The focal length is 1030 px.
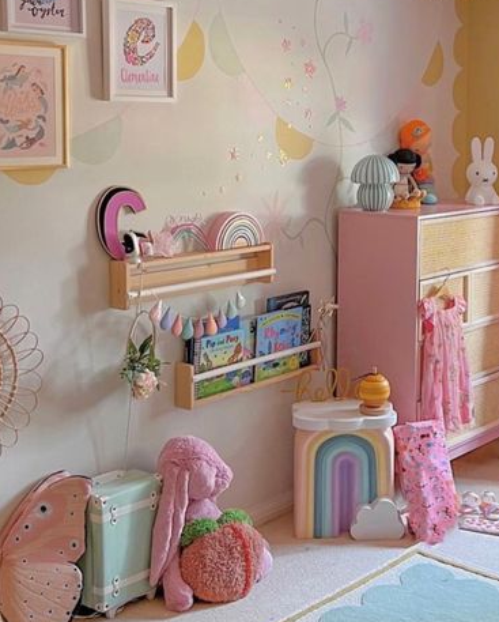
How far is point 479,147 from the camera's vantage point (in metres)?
4.30

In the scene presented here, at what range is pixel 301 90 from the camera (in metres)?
3.83

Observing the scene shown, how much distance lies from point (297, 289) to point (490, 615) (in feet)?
4.63

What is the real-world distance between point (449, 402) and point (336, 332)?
1.73 ft

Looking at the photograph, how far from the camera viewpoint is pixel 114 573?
10.5 ft

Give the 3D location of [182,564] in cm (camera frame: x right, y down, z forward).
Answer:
(-20, 79, 332)

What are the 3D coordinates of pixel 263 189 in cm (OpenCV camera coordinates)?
(5, -44, 375)

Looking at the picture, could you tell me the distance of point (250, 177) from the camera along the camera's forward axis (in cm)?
370

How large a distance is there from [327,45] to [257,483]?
5.51 ft

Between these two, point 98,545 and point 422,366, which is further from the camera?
point 422,366

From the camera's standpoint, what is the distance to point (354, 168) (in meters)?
4.02

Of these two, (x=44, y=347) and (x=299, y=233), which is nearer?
(x=44, y=347)

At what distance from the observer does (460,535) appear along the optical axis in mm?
3726

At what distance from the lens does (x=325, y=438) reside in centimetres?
372

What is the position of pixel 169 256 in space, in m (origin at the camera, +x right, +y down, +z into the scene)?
(-0.26, -0.18, 3.40)

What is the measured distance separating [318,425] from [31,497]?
1.06 m

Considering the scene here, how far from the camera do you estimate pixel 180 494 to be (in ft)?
10.9

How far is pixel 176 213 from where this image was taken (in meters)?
3.47

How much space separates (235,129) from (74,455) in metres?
1.23

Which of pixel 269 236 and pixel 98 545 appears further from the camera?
pixel 269 236

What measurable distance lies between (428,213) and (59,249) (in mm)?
1469
